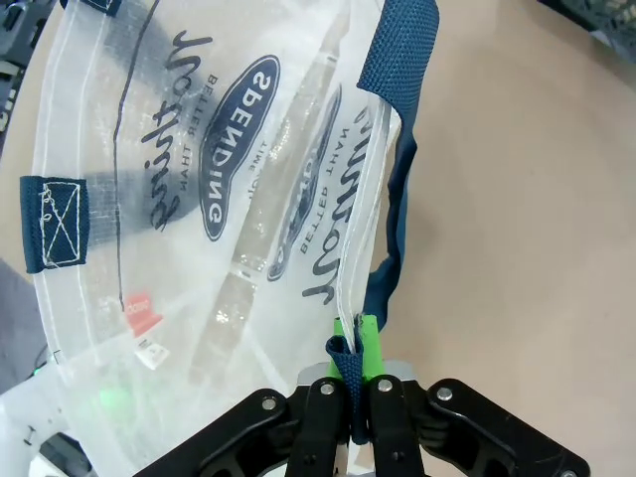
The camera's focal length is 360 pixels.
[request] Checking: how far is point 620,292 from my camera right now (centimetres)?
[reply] 33.7
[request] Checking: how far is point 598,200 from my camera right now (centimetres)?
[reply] 32.5
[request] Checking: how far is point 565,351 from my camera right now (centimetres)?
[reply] 35.6
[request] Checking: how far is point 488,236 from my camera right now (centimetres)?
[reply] 34.6
